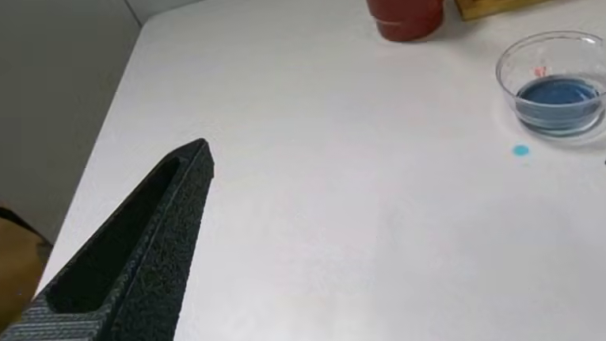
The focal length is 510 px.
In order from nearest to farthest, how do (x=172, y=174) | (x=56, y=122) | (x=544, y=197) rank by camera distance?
(x=172, y=174), (x=544, y=197), (x=56, y=122)

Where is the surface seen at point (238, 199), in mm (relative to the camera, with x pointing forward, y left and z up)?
(417, 49, -23)

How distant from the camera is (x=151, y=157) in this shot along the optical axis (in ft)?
1.62

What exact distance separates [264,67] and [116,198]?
190 mm

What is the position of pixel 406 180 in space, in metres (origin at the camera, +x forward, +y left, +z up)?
(0.371, -0.077, -0.007)

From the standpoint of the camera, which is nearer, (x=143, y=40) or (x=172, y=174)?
(x=172, y=174)

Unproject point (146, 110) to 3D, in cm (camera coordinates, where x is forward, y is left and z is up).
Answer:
(54.9, 15.7, 6.1)

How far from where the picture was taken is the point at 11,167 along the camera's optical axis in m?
0.98

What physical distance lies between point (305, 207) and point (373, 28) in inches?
8.99

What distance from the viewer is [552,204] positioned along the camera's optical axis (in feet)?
1.04

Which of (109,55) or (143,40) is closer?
(143,40)

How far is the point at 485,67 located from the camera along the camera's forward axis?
0.42 m

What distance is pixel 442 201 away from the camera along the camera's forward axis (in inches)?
13.71

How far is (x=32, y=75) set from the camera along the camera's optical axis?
0.83 m

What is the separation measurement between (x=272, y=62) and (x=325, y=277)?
269 millimetres

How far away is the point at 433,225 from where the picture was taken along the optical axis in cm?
33.8

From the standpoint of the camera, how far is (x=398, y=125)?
413 mm

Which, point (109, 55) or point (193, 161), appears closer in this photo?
point (193, 161)

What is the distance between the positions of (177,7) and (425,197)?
491 mm

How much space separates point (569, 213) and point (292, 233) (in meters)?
0.19

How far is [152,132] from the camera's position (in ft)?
1.70

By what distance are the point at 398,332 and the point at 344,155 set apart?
15.9cm

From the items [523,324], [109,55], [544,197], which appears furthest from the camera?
[109,55]
